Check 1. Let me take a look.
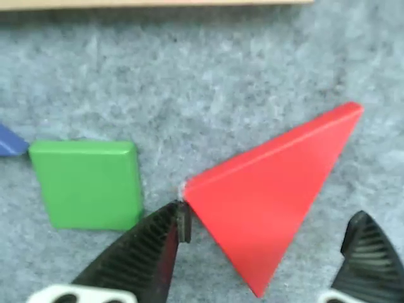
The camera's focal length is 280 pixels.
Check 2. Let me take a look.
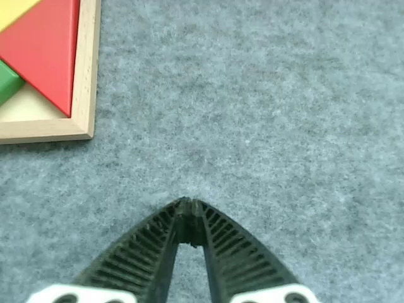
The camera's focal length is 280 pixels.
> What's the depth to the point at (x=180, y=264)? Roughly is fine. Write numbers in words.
One hundred forty-one millimetres.
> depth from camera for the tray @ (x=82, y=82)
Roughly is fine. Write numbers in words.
One hundred fifty-eight millimetres.
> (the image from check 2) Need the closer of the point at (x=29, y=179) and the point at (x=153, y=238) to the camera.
The point at (x=153, y=238).
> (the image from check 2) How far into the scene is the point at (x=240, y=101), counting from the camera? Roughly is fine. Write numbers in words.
One hundred sixty-five millimetres.
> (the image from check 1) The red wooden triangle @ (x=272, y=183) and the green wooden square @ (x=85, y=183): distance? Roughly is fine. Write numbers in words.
Sixty-seven millimetres.
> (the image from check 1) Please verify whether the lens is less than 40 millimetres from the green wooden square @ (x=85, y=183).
No.
